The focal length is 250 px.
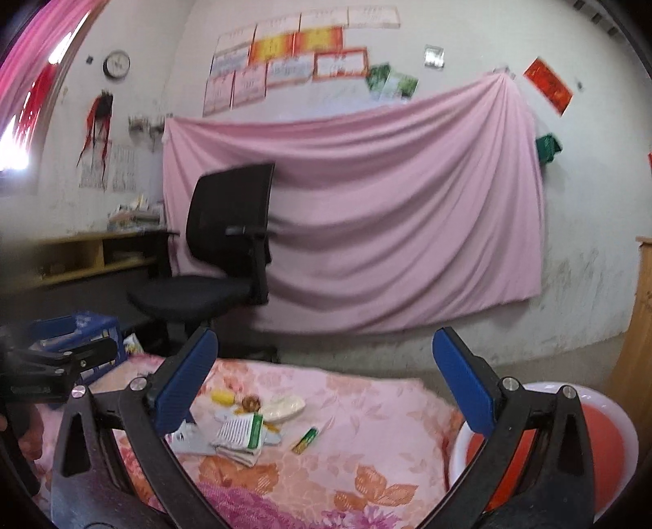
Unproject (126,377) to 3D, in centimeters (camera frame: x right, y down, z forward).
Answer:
(-27.4, 16.4, 24.0)

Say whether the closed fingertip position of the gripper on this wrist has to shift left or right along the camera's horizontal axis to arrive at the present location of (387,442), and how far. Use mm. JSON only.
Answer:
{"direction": "right", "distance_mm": 63}

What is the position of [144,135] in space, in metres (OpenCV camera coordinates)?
(-1.082, -0.758, 1.091)

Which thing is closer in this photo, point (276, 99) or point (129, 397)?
point (129, 397)

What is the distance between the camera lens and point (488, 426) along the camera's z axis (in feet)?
0.169

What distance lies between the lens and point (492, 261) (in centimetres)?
85.8

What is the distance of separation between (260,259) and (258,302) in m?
0.142

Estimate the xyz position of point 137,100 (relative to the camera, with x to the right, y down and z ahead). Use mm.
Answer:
(-1112, -963, 956)

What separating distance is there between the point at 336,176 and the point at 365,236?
26.8cm

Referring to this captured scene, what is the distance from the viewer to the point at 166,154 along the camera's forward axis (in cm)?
103.3

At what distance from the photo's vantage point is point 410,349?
1041 millimetres

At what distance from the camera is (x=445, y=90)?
827mm

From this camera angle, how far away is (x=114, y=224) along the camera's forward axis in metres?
0.904

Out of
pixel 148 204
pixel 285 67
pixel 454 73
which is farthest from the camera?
pixel 148 204

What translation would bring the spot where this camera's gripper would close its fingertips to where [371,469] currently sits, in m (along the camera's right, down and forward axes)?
(0.041, 0.145, 0.027)

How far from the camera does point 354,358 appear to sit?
3.624 ft

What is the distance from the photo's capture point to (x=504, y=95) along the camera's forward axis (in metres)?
0.735

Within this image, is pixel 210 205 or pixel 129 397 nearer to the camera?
pixel 129 397

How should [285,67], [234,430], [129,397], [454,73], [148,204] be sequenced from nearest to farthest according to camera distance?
[129,397], [234,430], [454,73], [285,67], [148,204]

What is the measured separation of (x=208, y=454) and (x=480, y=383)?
0.226m

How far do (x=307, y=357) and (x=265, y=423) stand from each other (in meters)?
0.972

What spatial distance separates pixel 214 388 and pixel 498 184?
112.6 centimetres

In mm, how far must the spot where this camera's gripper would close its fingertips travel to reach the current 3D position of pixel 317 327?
946

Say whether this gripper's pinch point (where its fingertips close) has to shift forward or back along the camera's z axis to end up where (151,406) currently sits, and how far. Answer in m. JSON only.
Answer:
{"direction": "back", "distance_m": 0.076}

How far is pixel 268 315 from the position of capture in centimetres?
107.8

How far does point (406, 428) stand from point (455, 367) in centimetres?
18.9
